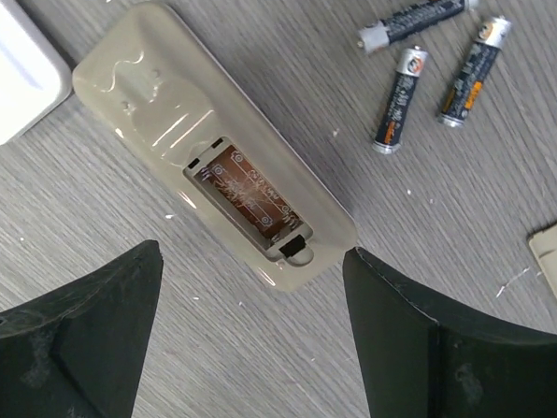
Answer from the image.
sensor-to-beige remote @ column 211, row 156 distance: 15.6 cm
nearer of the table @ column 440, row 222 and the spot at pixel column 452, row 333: the spot at pixel column 452, row 333
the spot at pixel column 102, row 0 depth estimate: 15.0 cm
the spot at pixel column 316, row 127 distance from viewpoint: 17.4 cm
